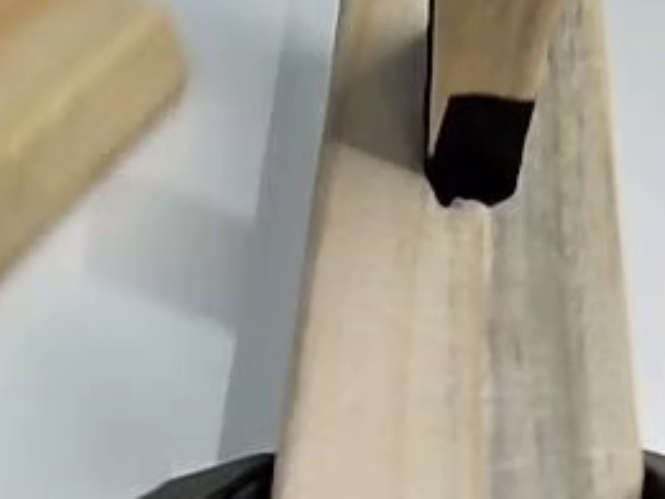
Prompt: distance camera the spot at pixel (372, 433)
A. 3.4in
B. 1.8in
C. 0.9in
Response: A.

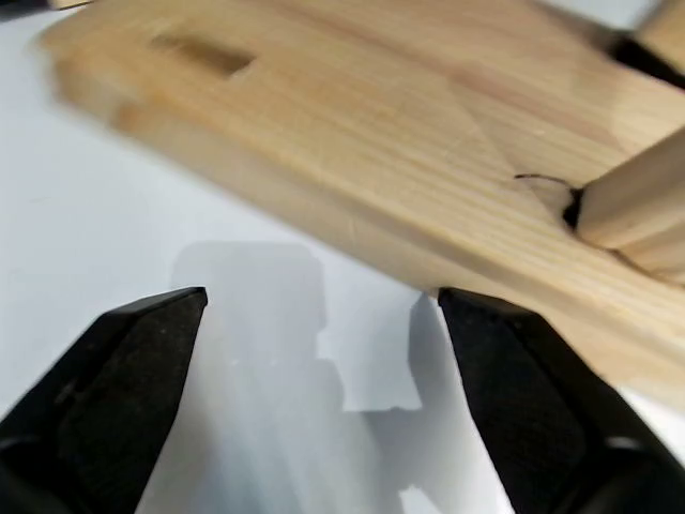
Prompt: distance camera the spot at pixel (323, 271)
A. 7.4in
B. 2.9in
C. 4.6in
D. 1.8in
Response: C.

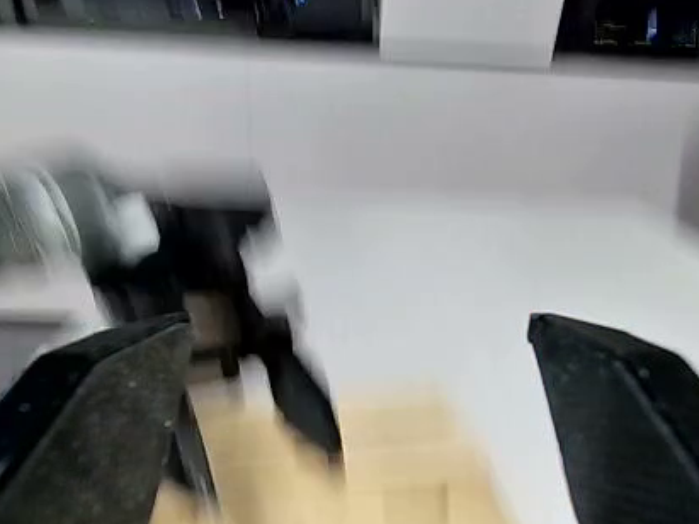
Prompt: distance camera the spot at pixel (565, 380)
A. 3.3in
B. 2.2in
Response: A.

